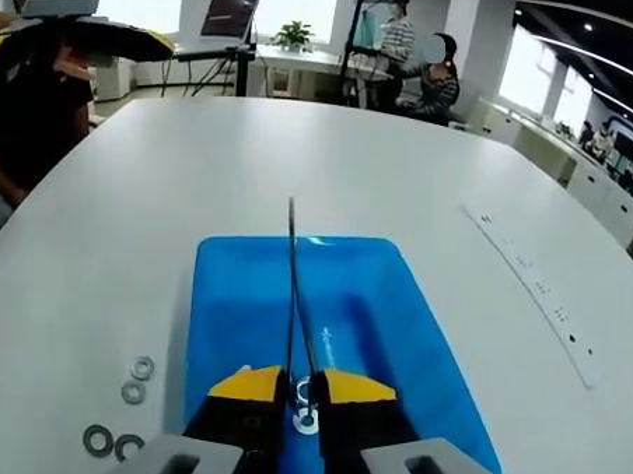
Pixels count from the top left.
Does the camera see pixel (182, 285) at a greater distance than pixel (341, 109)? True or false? false
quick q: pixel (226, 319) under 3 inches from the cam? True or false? false
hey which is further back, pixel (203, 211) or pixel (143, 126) pixel (143, 126)
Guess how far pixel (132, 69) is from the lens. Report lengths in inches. 126.6 inches
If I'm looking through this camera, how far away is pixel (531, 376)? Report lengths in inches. 6.8 inches
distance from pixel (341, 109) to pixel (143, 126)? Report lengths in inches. 17.8 inches
